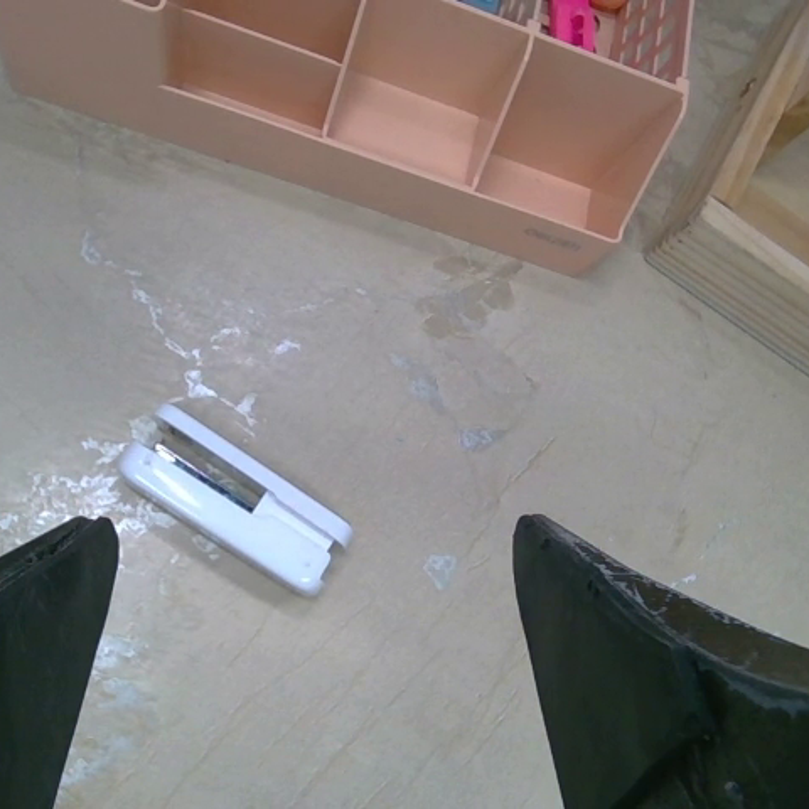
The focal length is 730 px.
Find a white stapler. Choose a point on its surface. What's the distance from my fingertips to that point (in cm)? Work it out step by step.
Where the fingertips would meet: at (311, 534), depth ≈ 14.8 cm
White stapler: at (192, 472), depth ≈ 31.4 cm
Ahead = object depth − fingertip depth = 31.4 − 14.8 = 16.6 cm
Right of the fingertips ≈ -6.0 cm
Down from the fingertips ≈ 0.1 cm
Straight-line distance = √(ahead² + right² + down²) = √(16.6² + (-6.0)² + 0.1²) = 17.7 cm
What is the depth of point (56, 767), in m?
0.118
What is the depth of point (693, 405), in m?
0.407
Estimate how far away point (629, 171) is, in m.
0.384
